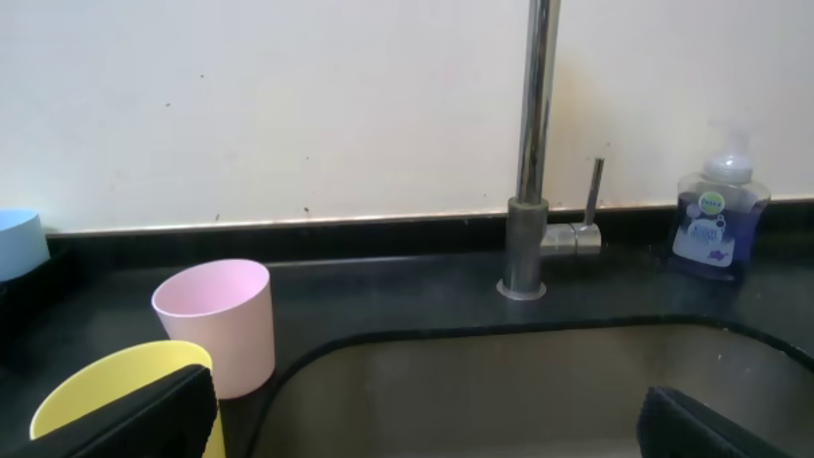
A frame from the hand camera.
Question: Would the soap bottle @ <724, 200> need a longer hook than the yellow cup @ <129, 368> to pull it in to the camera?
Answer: yes

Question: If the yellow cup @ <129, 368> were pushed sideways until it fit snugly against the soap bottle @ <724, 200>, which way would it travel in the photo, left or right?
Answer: right

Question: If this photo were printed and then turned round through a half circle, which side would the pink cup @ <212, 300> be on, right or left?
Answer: right

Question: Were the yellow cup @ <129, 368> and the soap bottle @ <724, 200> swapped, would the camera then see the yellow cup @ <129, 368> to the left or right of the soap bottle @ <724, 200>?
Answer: right

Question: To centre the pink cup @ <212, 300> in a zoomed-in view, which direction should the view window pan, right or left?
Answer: left

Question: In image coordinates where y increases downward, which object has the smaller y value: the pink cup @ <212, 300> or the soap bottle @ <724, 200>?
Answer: the soap bottle

